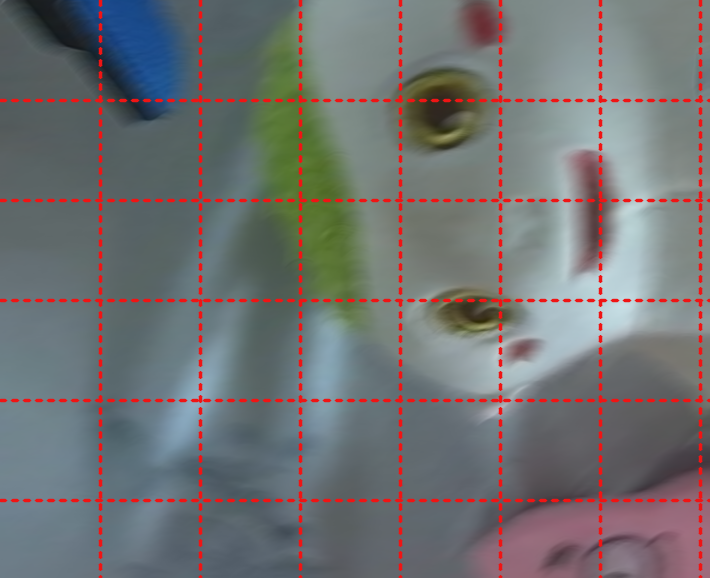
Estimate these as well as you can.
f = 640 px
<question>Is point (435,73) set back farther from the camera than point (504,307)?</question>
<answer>No.</answer>
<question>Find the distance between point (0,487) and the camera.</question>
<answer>Roughly 29.5 cm.</answer>
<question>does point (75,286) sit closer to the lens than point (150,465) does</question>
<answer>Yes.</answer>
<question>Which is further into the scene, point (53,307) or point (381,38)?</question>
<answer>I think point (53,307).</answer>
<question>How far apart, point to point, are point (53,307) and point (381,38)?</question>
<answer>Around 18.9 cm, point to point.</answer>
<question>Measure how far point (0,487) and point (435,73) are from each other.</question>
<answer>30.4 cm</answer>
